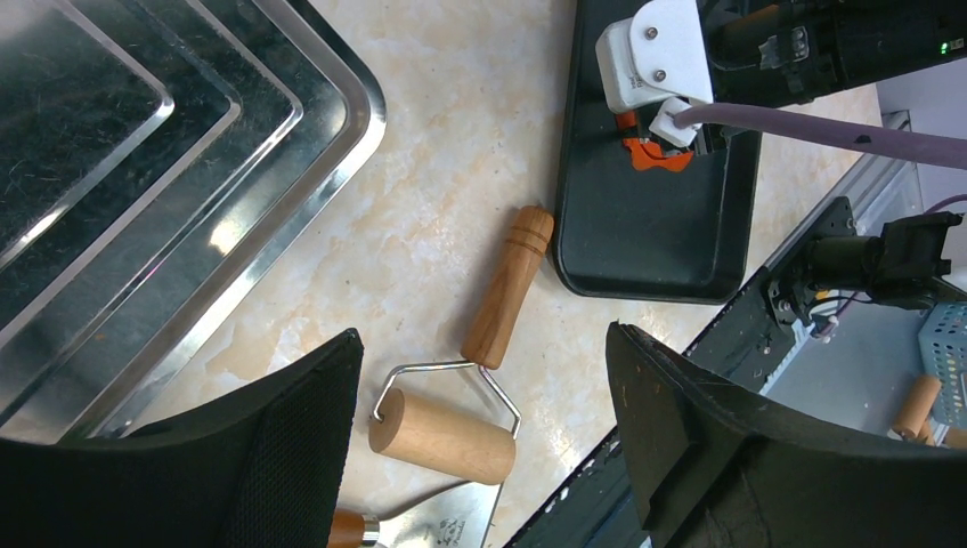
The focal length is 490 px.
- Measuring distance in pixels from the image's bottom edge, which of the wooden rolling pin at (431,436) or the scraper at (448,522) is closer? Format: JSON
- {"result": "the scraper"}
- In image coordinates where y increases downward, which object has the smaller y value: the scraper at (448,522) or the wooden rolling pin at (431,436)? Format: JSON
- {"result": "the wooden rolling pin"}
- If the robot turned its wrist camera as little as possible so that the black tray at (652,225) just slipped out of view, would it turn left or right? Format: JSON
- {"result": "left"}
